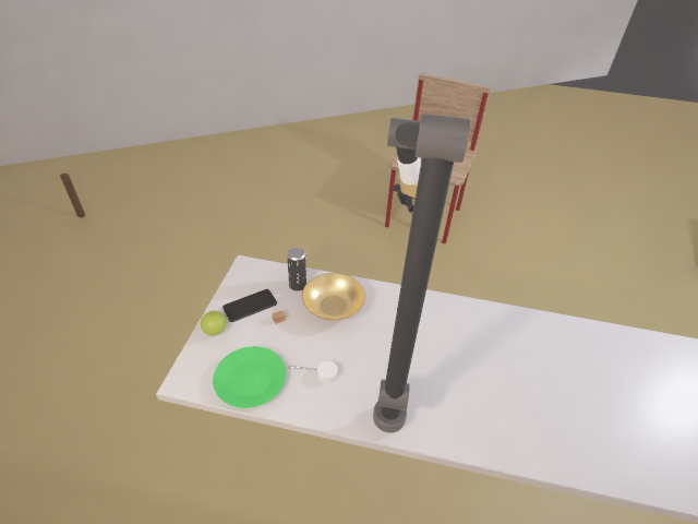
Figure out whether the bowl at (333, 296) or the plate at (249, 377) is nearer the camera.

the plate

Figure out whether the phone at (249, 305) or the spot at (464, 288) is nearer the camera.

the phone at (249, 305)

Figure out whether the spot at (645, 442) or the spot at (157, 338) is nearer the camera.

the spot at (645, 442)

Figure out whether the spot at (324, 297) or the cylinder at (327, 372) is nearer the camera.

the cylinder at (327, 372)

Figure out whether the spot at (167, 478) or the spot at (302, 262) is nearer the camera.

the spot at (302, 262)

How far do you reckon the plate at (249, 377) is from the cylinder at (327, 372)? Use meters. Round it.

0.2 m

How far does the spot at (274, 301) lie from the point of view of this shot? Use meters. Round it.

1.4 m

